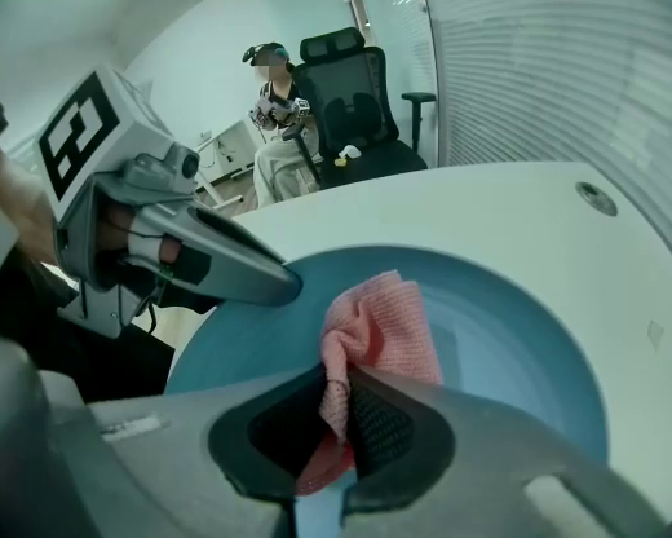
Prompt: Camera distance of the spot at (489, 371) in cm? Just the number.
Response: 9.0

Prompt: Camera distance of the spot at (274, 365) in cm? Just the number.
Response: 13.4

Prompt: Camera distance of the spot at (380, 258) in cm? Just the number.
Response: 12.3

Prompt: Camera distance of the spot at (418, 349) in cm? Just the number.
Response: 9.7

